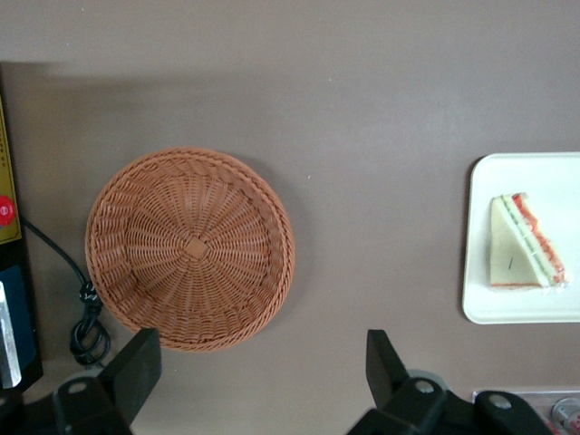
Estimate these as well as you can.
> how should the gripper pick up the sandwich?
Gently, with a light grip to avoid squashing it.
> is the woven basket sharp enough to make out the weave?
Yes, the basket is in focus and its weave is clearly visible.
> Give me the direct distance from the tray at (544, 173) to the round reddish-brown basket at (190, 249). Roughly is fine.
54 cm
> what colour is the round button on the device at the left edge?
The button is red.
